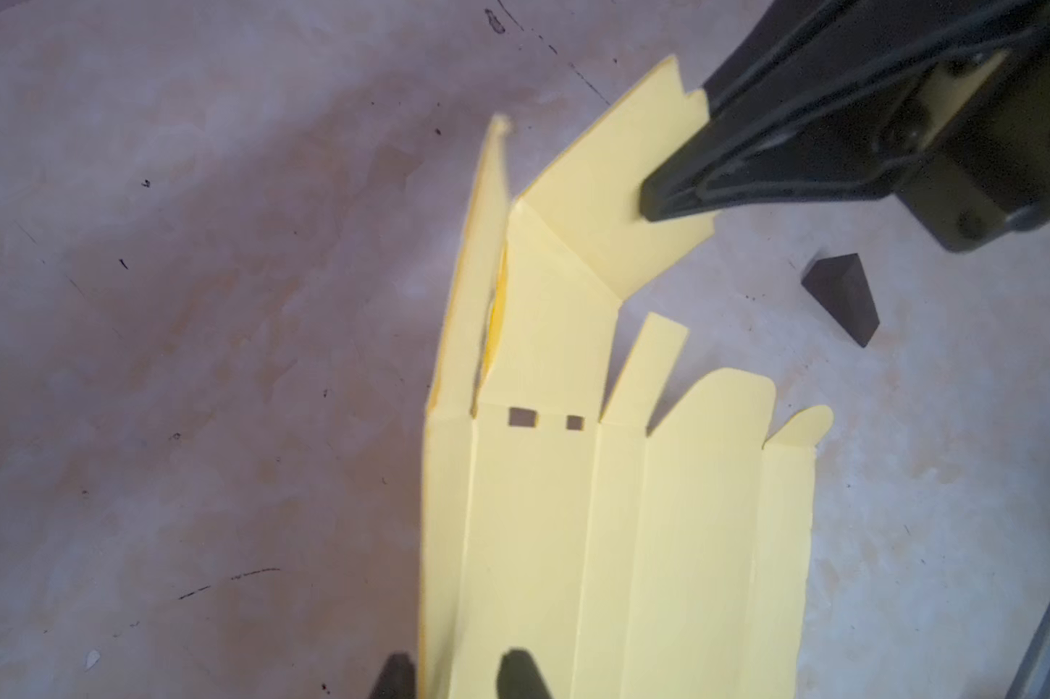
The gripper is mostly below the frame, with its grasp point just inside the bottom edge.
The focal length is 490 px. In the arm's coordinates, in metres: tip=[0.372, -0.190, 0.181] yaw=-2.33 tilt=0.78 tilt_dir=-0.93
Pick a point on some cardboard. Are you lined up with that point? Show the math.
Cardboard: at (615, 551)
Going straight down, the gripper lands at: (454, 686)
Error right in the picture: about 0.094 m
Error up in the picture: about 0.026 m
Picture right, in the arm's axes = (cos(yaw), sin(yaw)) = (cos(-2.33), sin(-2.33)) = (-0.688, -0.725)
Picture up, in the arm's axes = (-sin(yaw), cos(yaw)) = (0.725, -0.688)
Move = error right * picture right + error up * picture up = 0.094 * (-0.688, -0.725) + 0.026 * (0.725, -0.688) = (-0.046, -0.086) m
New position = tip + move = (0.372, -0.190) + (-0.046, -0.086) = (0.326, -0.276) m
Length of the move = sqrt((-0.046)^2 + (-0.086)^2) = 0.098 m
Lined up (within 0.02 m)? 0.098 >= 0.02, so no
